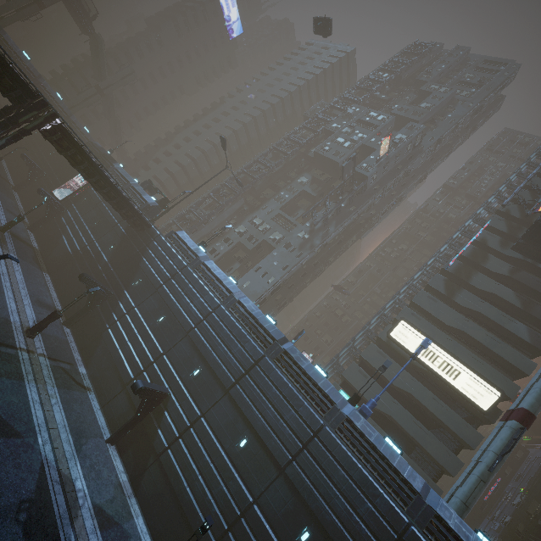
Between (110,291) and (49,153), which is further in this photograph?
(49,153)

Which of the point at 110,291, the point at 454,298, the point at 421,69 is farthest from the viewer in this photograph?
the point at 421,69

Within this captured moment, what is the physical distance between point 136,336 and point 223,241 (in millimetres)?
25659

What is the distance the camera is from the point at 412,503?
14.8 metres

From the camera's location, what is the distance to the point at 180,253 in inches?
1142

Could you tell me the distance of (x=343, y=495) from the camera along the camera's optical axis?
15.2 metres

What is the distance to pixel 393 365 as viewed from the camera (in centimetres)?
2860

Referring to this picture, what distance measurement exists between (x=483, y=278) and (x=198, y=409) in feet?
109

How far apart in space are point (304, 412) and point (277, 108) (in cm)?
7010

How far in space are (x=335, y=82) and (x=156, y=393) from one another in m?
86.1

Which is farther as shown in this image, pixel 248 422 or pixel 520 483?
pixel 520 483

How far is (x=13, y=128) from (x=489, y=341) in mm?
46666

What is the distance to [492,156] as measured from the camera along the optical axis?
2969 inches

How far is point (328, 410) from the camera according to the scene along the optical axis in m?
17.9

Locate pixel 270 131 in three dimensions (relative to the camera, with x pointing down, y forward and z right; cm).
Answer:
(-3620, 7088, -14)

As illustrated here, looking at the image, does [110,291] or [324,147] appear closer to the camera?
[110,291]

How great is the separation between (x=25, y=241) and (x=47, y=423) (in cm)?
2467

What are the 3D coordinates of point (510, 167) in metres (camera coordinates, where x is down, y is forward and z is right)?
(-27.39, 72.22, 63.70)

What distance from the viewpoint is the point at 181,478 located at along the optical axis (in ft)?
56.5

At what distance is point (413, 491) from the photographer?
1513cm

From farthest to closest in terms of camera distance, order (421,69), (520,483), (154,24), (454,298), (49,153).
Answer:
(154,24), (421,69), (49,153), (520,483), (454,298)

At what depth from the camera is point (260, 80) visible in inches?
2899

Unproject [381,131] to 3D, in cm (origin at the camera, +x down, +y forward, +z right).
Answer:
(-2520, 4904, 1997)
